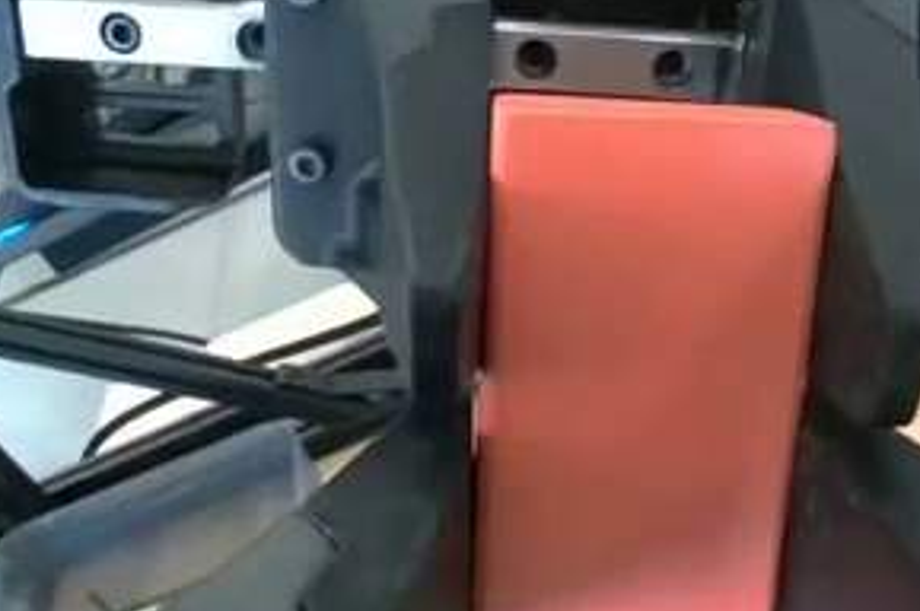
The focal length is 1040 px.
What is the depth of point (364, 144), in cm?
13.9
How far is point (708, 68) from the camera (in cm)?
14.9
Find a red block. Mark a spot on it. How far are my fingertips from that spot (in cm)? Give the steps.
Where the fingertips would meet: pixel (598, 433), depth ≈ 10.9 cm
Red block: pixel (631, 412), depth ≈ 9.3 cm
Forward = object depth − fingertip depth = 9.3 − 10.9 = -1.6 cm
Right of the fingertips ≈ 0.2 cm
Down from the fingertips ≈ -0.5 cm
Straight-line distance = √(forward² + right² + down²) = √((-1.6)² + 0.2² + (-0.5)²) = 1.7 cm
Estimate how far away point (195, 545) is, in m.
0.614
